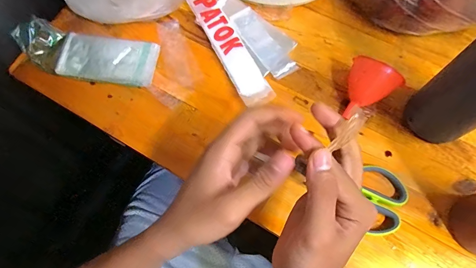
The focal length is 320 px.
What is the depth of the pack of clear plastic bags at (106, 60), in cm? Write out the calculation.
Opposite edges: (58, 54), (155, 66)
Physical span ~ 13.5 cm
Span in pixels = sqrt((155 - 58)**2 + (66 - 54)**2) = 98 px
Depth = focal length * physical span / span in pixels = 320 * 13.5 / 98 = 44.1 cm
